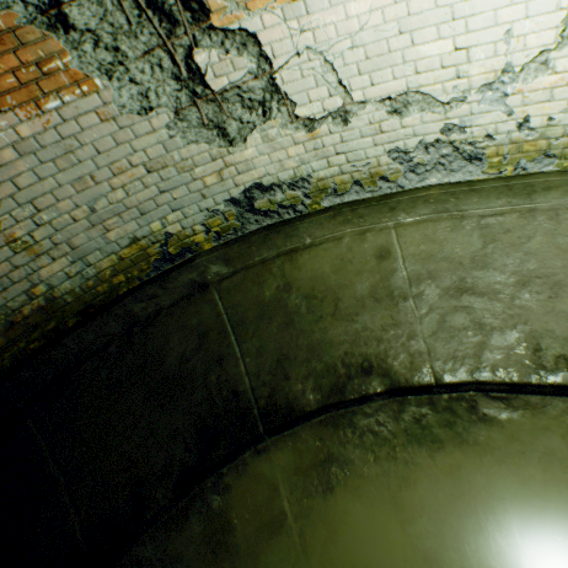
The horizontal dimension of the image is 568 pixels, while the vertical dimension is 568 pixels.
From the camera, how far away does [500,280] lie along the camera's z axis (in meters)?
2.83

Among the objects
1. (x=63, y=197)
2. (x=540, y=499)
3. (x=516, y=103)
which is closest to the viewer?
(x=540, y=499)

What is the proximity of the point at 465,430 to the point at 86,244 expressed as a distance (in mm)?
3071

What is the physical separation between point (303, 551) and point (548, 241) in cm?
265

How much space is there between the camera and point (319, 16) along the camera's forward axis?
245 cm

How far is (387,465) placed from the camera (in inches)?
97.3

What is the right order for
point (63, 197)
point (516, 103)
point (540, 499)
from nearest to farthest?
point (540, 499)
point (516, 103)
point (63, 197)

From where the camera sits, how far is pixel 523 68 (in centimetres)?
236

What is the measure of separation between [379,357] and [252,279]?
4.37 feet

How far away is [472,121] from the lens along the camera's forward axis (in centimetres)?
270

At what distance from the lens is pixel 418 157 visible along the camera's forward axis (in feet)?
9.94

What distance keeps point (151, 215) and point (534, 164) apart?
10.0 ft

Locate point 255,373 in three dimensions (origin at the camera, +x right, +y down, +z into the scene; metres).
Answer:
(-0.21, 0.68, 3.17)

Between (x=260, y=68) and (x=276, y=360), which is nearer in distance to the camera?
(x=260, y=68)

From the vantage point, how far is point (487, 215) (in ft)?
9.89

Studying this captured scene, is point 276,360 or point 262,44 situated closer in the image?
point 262,44

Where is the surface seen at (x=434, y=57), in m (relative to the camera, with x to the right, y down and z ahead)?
(1.02, -1.54, 2.48)

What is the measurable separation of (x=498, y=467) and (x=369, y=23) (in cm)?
285

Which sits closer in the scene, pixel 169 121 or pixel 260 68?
pixel 260 68

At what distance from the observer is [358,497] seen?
7.92 ft

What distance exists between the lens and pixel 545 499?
2.05m

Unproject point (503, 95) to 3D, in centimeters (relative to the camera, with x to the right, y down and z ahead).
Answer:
(153, -131, 251)

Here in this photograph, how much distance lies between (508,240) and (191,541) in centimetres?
302
